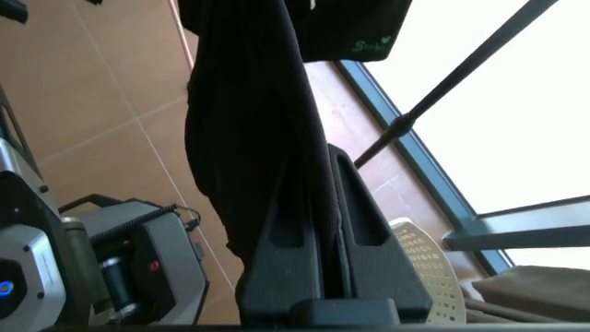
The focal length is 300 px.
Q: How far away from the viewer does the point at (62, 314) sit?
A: Somewhere near 0.369 m.
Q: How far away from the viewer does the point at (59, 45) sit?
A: Somewhere near 1.295 m.
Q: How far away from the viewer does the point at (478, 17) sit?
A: Somewhere near 1.071 m.
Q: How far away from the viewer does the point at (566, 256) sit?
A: Somewhere near 1.026 m.
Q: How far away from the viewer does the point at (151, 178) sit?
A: Somewhere near 1.199 m.
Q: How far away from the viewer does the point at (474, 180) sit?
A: Somewhere near 1.388 m.
